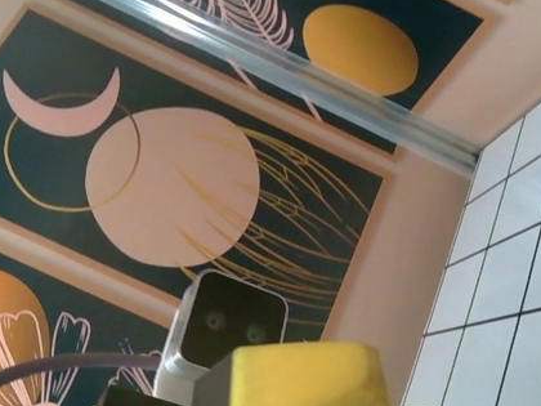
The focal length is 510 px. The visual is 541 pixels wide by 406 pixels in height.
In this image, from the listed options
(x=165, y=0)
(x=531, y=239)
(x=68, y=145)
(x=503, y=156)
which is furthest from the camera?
(x=165, y=0)

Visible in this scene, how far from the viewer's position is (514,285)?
489 mm

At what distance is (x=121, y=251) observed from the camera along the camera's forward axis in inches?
27.77

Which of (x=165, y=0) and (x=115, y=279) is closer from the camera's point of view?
(x=115, y=279)

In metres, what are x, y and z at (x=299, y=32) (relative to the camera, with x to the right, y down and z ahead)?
(0.044, -0.249, 0.773)

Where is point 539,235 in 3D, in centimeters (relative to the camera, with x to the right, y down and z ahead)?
(26.5, 3.2, 48.9)

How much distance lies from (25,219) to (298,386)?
26.62 inches

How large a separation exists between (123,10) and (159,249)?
390 millimetres

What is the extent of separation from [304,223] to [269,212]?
5.5cm

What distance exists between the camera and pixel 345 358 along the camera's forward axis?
0.117m

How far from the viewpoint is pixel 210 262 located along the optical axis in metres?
0.722

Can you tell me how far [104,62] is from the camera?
798mm

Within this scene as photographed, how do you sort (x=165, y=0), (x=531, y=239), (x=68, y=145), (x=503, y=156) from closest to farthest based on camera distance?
(x=531, y=239), (x=503, y=156), (x=68, y=145), (x=165, y=0)

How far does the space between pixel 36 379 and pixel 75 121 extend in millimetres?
363

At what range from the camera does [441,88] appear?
0.743m

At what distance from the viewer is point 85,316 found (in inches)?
26.32

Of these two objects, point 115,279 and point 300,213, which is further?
point 300,213

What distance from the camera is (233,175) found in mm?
773

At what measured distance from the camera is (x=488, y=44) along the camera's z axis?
0.644m

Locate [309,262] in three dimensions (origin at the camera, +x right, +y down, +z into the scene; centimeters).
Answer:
(5.8, 8.8, 74.4)

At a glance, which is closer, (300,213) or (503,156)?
(503,156)

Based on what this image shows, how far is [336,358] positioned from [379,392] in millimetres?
13

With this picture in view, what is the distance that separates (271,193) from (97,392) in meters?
0.364
